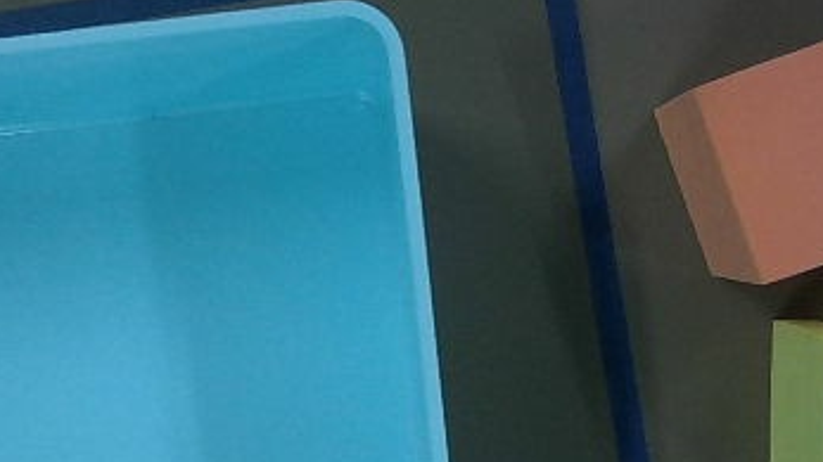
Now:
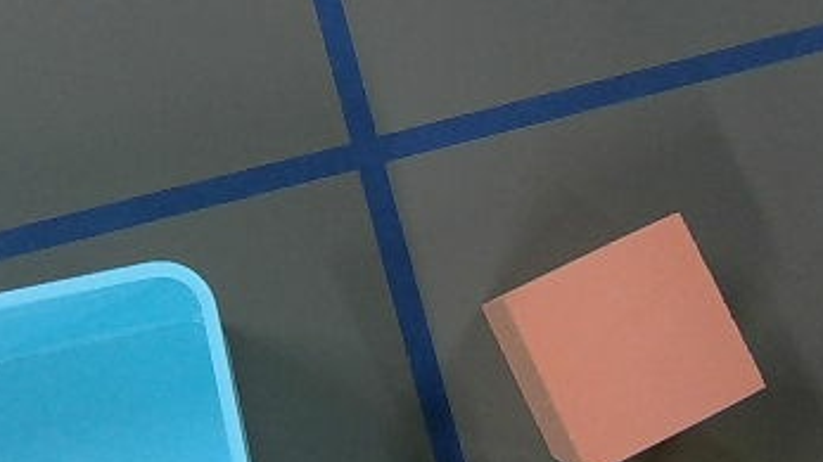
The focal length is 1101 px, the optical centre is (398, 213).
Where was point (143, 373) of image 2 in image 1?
[299, 144]
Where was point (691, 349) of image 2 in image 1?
out of view
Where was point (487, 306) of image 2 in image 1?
[660, 111]
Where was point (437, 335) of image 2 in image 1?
[604, 136]
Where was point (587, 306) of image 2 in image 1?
[783, 107]
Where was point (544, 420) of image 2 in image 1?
[712, 231]
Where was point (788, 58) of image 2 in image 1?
out of view
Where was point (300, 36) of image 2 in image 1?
out of view
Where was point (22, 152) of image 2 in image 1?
out of view
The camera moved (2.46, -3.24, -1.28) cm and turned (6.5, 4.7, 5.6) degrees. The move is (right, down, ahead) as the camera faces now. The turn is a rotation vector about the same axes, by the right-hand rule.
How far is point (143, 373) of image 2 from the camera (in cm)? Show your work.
In image 1: (299, 144)
Lens distortion: small
Without the rotation = (299, 144) rotated by (-6.5, -4.7, -5.6) degrees = (207, 283)
Parallax in y = 283 − 373 = -90 px
Pixels from centre = 283 − 213 = 70 px
Depth = (focal length × move down − pixels from centre × move ahead) / parallax = (1101 × (-3.24) − 70 × (-1.28)) / (-90) = (-3567.24 − (-89.6)) / (-90) = -3477.64 / (-90) = 38.6 cm
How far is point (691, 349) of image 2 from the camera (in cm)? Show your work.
In image 1: out of view, so can't triangulate
Depth by eye ≈ 34.0 cm
